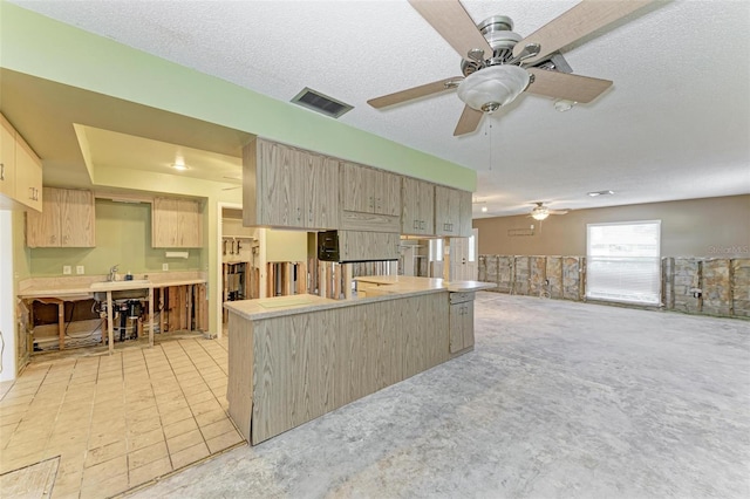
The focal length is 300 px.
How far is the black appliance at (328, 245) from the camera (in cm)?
285.6
